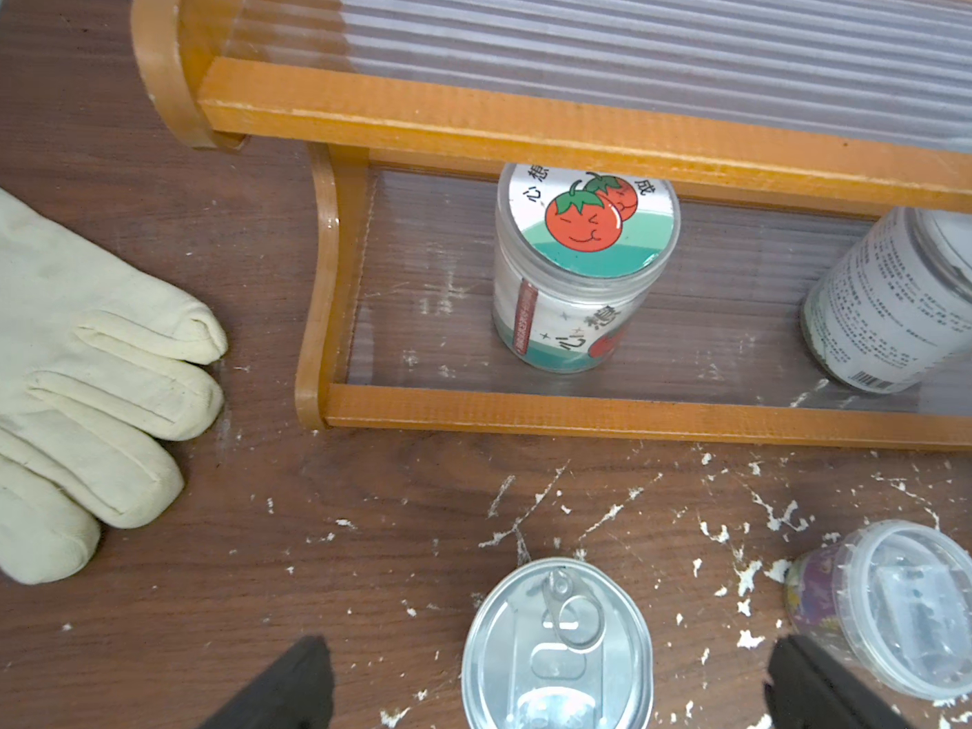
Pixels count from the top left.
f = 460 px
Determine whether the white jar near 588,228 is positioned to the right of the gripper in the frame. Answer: Yes
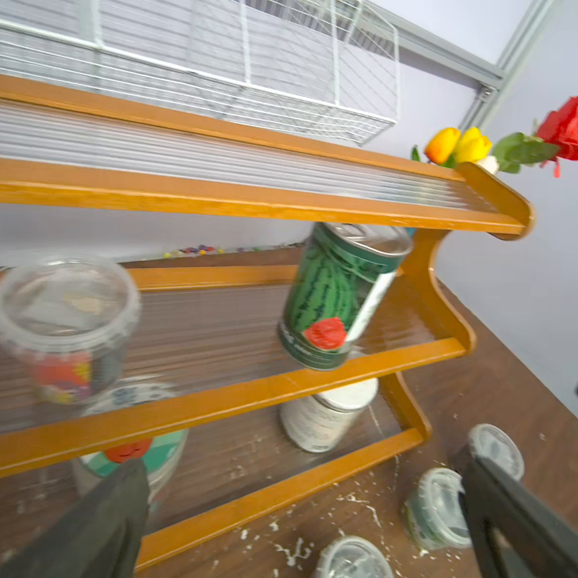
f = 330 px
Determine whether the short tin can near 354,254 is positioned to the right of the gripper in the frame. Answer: Yes
